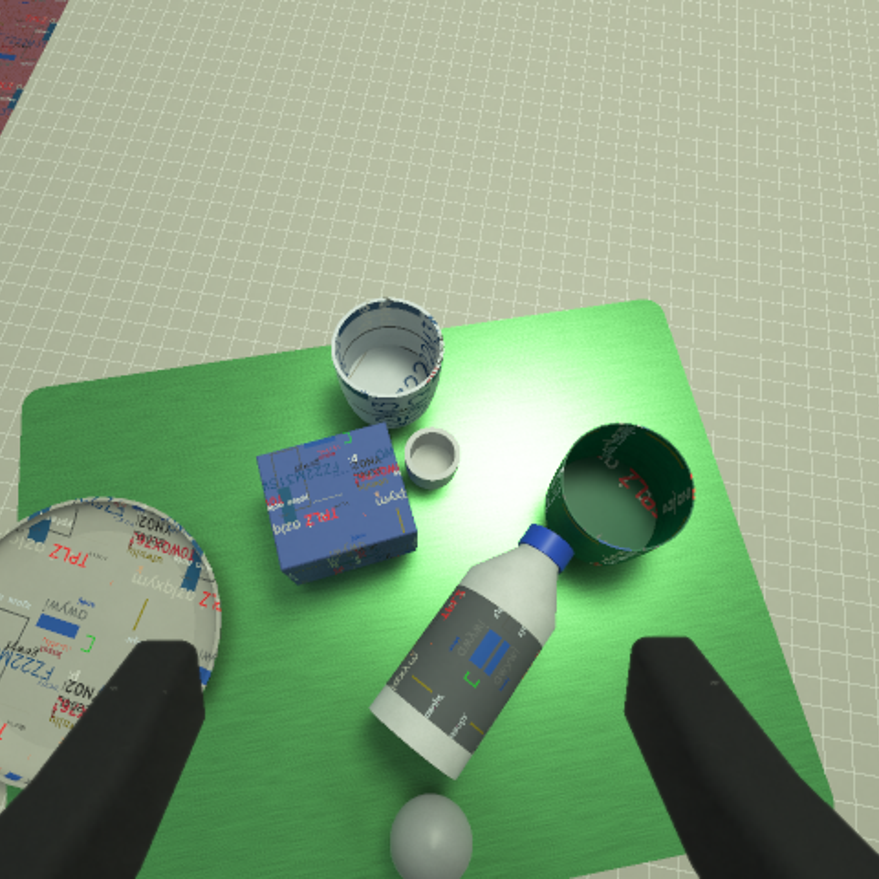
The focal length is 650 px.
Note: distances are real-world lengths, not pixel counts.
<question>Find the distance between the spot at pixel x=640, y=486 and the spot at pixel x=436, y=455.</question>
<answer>13.2 cm</answer>
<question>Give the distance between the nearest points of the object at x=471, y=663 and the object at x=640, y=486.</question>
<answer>0.6 cm</answer>
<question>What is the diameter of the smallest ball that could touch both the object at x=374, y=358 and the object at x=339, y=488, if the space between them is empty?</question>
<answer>1.4 cm</answer>
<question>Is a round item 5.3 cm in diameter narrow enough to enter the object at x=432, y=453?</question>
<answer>no</answer>
